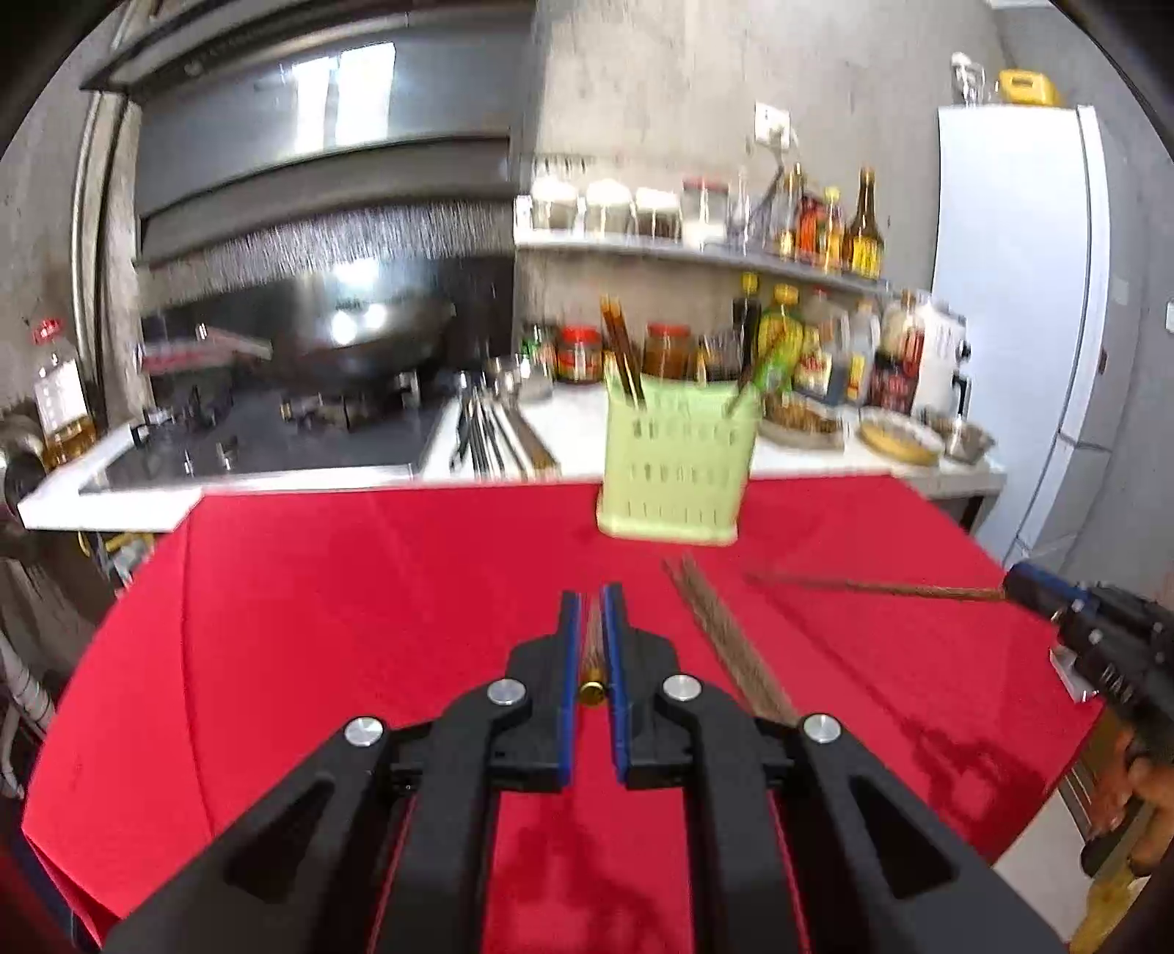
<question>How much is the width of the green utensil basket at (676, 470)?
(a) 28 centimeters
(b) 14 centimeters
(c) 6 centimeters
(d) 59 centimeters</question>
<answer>b</answer>
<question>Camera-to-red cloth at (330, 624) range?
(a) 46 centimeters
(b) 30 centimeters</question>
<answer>b</answer>
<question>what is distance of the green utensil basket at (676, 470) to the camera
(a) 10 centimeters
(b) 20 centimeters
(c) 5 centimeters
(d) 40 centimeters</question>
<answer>d</answer>
